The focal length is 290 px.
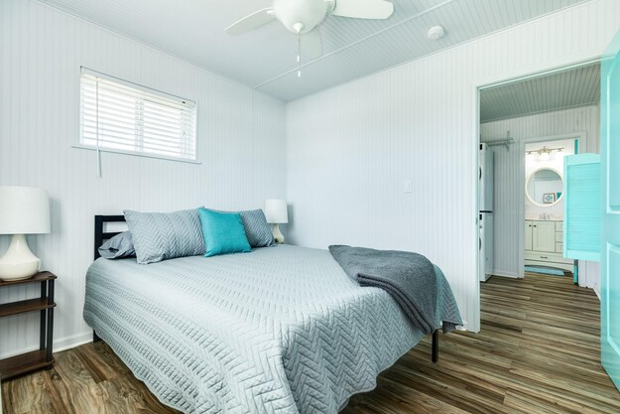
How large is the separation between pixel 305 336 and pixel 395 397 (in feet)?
3.34

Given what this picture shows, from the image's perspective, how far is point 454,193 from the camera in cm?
262

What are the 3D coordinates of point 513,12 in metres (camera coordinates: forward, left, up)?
(2.16, -1.52, 1.46)

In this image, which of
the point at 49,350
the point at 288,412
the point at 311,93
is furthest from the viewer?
the point at 311,93

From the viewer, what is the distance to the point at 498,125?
15.7ft

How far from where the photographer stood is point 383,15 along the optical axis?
1709 mm

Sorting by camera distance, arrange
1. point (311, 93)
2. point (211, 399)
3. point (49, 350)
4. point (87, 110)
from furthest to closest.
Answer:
point (311, 93) > point (87, 110) > point (49, 350) > point (211, 399)

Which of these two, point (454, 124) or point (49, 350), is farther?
point (454, 124)

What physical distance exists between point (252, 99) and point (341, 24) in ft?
5.25

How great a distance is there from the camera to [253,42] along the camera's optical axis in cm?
258

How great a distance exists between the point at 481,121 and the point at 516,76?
9.32 ft

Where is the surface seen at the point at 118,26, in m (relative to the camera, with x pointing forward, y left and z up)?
(2.37, 1.57, 1.48)

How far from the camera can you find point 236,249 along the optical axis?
253cm

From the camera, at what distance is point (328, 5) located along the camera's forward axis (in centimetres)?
167

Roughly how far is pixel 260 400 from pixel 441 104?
2785 mm

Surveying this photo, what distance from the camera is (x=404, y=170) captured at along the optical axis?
2.95 m

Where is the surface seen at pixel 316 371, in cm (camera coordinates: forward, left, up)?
(100, -2, -57)

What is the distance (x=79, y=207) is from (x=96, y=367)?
1180 millimetres

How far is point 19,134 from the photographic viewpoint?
201 centimetres

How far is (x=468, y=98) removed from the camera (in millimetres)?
2565

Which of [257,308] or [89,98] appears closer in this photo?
[257,308]

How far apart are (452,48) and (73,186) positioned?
11.2 ft

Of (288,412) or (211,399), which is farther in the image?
(211,399)
